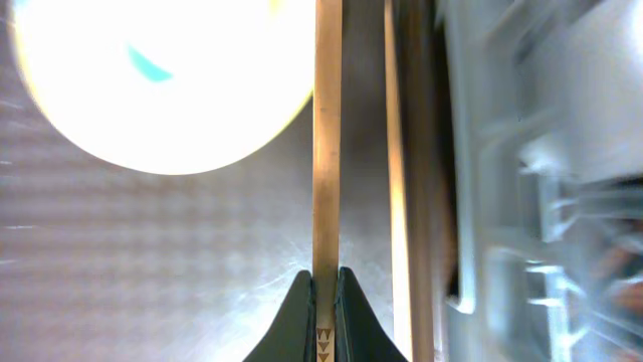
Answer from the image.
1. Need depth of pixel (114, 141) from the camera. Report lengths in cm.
18.4 centimetres
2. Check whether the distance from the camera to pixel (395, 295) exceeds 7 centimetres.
Yes
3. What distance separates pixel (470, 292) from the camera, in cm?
15.3 centimetres
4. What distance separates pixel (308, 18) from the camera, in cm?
18.5 centimetres
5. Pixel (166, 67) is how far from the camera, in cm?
19.7 centimetres
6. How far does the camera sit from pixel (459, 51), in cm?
15.0 centimetres
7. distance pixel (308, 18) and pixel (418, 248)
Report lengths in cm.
14.4 centimetres
